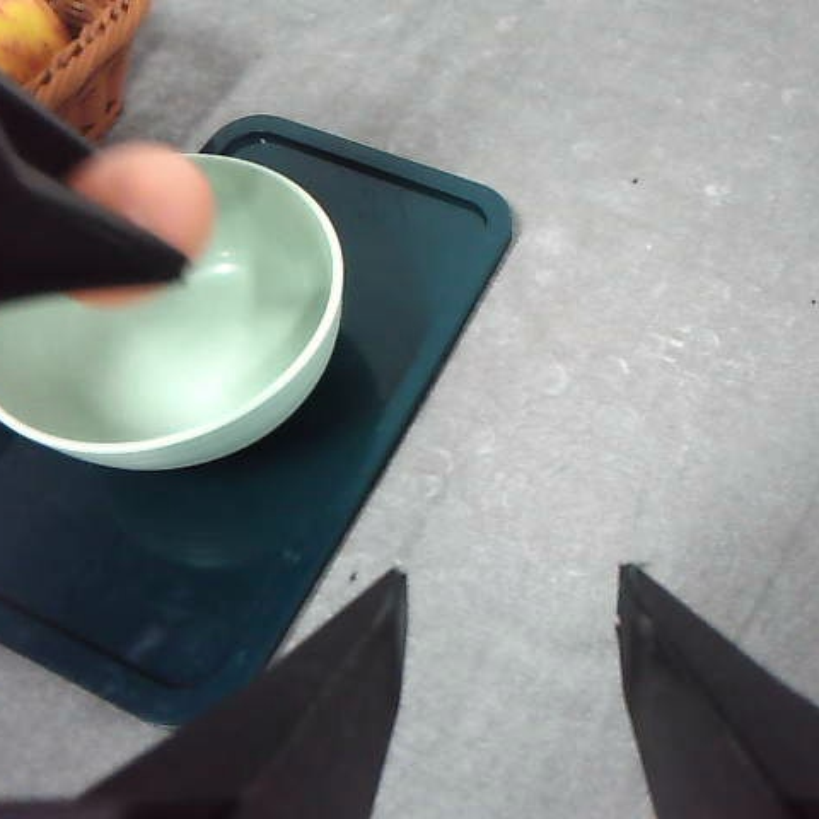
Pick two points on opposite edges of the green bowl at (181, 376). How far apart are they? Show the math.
True span ≈ 12.6 cm
Edge pixels: (23, 436), (330, 226)
Span in pixels = √((330 − 23)² + (436 − 226)²) = 372 px
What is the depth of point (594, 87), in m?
0.428
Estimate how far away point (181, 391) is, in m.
0.321
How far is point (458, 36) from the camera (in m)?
0.448
